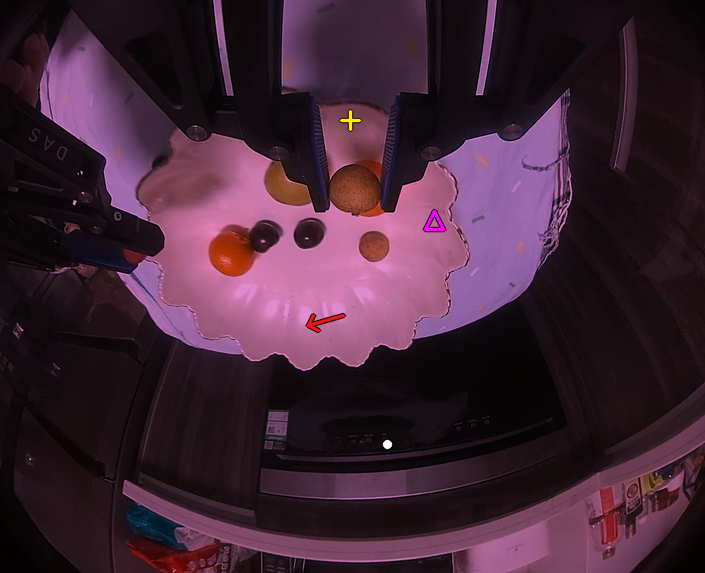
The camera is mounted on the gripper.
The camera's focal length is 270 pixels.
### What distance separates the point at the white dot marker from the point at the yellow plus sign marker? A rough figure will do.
47 centimetres.

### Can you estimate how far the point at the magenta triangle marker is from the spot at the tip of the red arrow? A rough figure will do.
19 centimetres.

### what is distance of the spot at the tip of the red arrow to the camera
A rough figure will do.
31 centimetres.

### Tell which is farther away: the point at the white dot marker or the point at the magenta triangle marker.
The point at the white dot marker.

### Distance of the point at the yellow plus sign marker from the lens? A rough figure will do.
15 centimetres.

